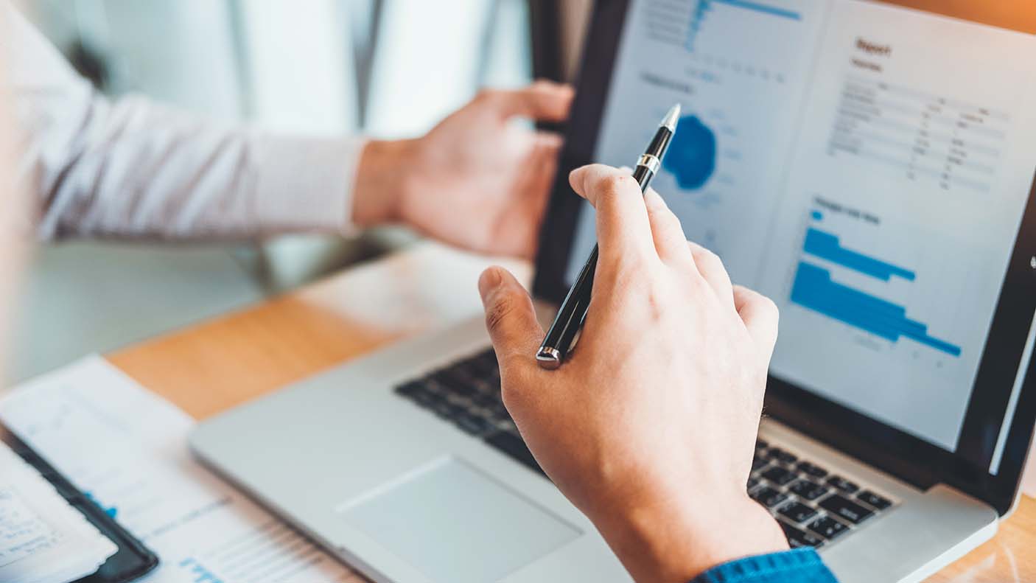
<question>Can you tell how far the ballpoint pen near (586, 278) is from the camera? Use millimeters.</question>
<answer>roughly 658 mm</answer>
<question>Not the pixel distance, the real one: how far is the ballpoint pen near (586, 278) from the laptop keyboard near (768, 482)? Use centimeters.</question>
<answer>roughly 15.7 cm</answer>
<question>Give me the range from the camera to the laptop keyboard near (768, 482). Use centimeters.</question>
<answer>roughly 73.9 cm</answer>
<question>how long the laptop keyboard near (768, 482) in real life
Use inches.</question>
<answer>roughly 9.7 in</answer>
